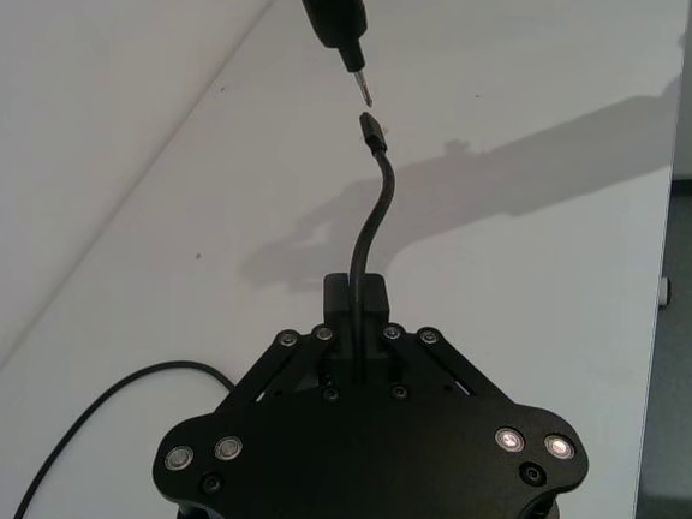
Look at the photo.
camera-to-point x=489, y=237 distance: 0.312 metres
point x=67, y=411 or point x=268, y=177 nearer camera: point x=67, y=411
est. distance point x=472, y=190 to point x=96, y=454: 0.317 metres
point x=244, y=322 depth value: 0.335 metres
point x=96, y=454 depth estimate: 0.314 metres
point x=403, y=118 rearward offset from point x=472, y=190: 0.075 metres
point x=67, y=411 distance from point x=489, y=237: 0.326 metres
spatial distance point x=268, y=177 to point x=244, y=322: 0.152 metres
